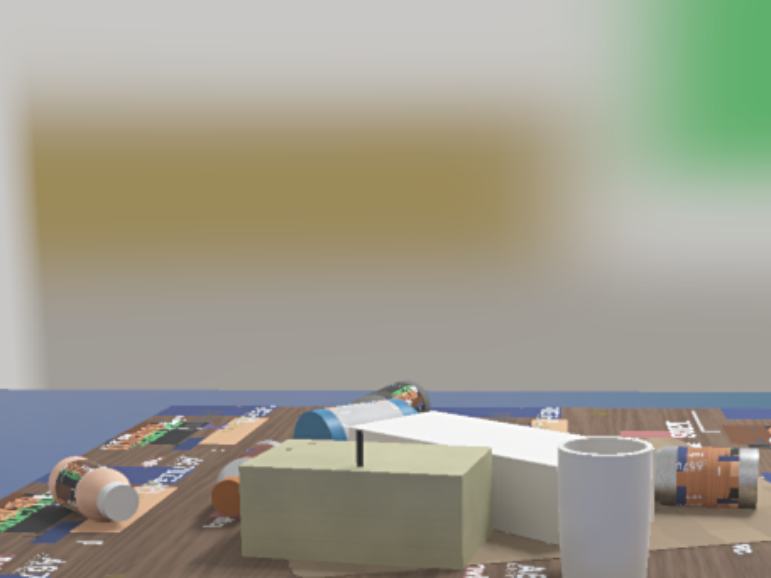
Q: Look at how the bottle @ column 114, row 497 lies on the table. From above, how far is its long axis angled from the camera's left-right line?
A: around 55°
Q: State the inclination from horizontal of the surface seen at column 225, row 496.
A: around 90°
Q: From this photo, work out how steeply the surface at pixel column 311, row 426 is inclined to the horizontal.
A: around 90°
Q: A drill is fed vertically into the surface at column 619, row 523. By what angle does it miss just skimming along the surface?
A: around 2°
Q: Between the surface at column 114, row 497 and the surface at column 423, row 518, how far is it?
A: around 11 inches
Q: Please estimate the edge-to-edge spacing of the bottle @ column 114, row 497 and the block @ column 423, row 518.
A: around 5 inches
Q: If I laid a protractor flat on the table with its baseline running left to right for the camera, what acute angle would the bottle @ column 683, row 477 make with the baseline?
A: around 15°
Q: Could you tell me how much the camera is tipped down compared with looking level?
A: around 5°
